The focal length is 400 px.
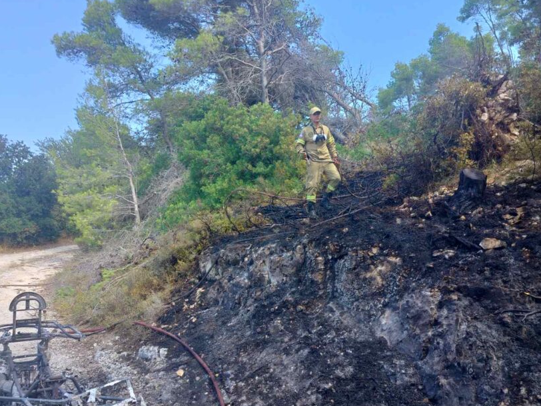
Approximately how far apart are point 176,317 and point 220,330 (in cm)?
123

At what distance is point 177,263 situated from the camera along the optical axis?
8122 millimetres

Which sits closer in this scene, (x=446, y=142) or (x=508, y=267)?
(x=508, y=267)

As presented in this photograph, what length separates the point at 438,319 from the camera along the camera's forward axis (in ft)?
13.0

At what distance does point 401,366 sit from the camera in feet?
12.7

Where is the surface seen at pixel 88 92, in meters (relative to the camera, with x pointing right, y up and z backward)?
(-6.08, 3.68, -13.39)

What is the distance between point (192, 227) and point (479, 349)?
601cm

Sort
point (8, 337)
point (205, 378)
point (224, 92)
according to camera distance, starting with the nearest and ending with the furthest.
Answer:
point (8, 337) < point (205, 378) < point (224, 92)

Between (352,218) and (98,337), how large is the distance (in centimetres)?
483

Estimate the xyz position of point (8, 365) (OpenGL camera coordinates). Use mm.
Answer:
(-2539, -1572, -3791)

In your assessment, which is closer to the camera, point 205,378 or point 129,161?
point 205,378

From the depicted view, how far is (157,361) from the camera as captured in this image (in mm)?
5542

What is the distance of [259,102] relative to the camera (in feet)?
41.9

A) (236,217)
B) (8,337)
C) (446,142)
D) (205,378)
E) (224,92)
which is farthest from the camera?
(224,92)

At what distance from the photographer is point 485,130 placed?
6446mm

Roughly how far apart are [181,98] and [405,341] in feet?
33.6

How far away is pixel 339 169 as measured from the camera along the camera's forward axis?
8120 millimetres

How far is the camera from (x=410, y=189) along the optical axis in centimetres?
682

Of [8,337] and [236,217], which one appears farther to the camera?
[236,217]

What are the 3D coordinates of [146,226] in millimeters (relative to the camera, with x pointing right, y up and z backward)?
(-3464, -657, -11147)

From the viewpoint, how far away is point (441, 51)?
18.7 meters

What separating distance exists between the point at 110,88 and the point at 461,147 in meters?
12.9

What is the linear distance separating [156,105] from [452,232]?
425 inches
